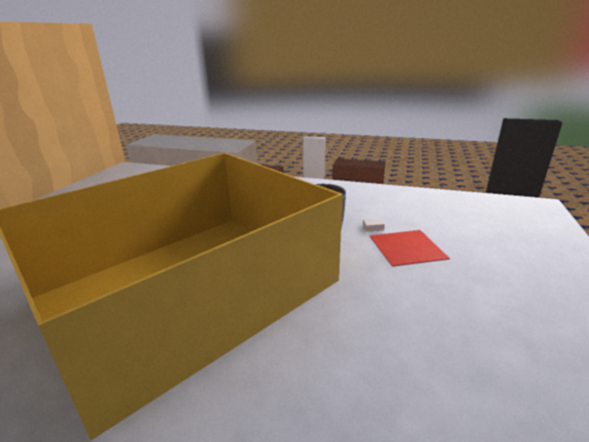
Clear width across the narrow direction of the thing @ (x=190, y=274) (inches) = 11.5
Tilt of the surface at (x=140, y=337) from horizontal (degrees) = 90
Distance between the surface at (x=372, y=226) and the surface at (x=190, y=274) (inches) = 17.0
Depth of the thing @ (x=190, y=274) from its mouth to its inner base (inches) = 5.8
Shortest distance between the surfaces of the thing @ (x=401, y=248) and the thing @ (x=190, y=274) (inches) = 3.9
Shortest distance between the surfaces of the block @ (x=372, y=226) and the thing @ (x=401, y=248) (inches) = 0.6
